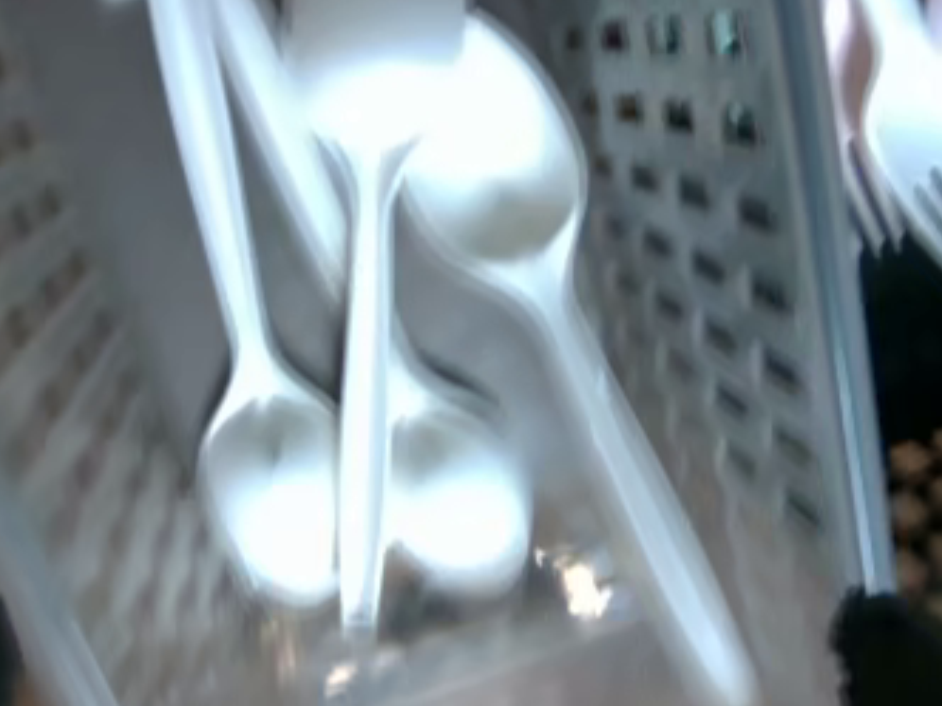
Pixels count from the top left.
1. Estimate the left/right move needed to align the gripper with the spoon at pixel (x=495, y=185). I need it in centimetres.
1.7 centimetres to the right
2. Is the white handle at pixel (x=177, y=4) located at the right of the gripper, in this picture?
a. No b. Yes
a
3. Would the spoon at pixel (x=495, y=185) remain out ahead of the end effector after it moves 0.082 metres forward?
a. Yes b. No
a
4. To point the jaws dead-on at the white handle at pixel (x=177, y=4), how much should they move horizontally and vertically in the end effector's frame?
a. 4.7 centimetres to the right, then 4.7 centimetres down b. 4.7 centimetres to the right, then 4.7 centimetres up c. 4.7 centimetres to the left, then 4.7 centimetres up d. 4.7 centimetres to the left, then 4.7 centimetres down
c
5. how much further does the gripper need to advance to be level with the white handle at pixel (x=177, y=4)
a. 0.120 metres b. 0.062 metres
a
